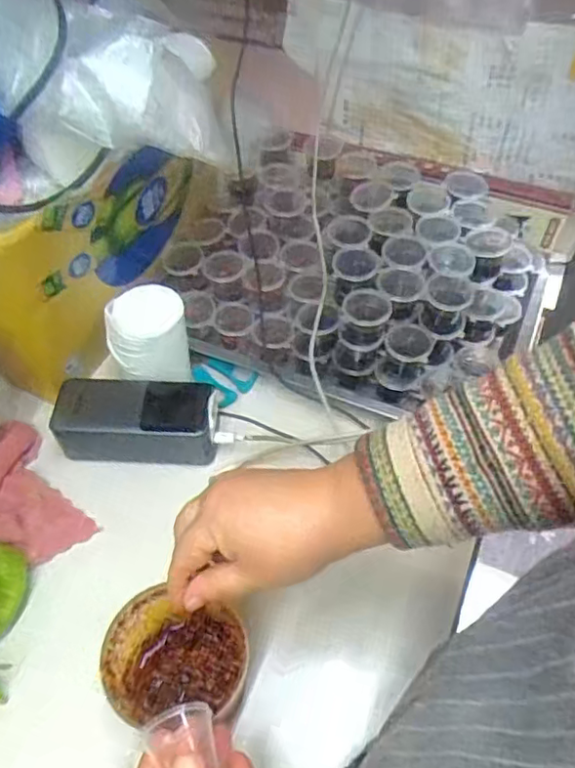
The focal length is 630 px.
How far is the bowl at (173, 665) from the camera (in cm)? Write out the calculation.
Opposite edges: (100, 656), (248, 656)
Physical size ≈ 9.7 cm
Size in pixels = 248 - 100 = 148 px
Depth = focal length · physical size / size in pixels = 630 · 9.7 / 148 = 41.3 cm
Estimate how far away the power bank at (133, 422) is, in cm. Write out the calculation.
Opposite edges: (49, 420), (217, 426)
Physical size ≈ 14.1 cm
Size in pixels = √((217 - 49)² + (426 - 420)²) = 168 px
Depth = focal length · physical size / size in pixels = 630 · 14.1 / 168 = 52.9 cm
